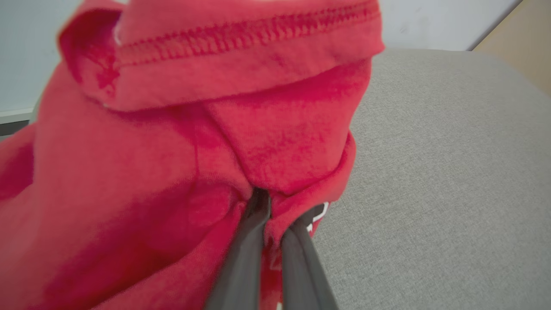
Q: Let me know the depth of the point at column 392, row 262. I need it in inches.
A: Roughly 5.8 in
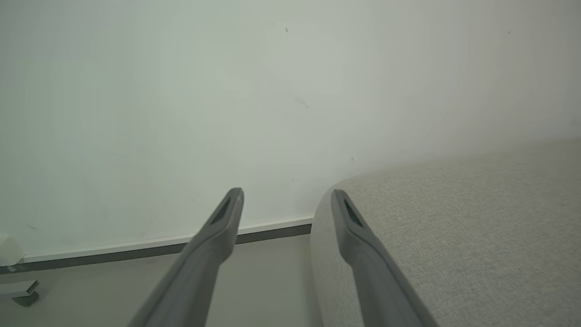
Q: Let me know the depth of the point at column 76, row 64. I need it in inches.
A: Roughly 18.5 in
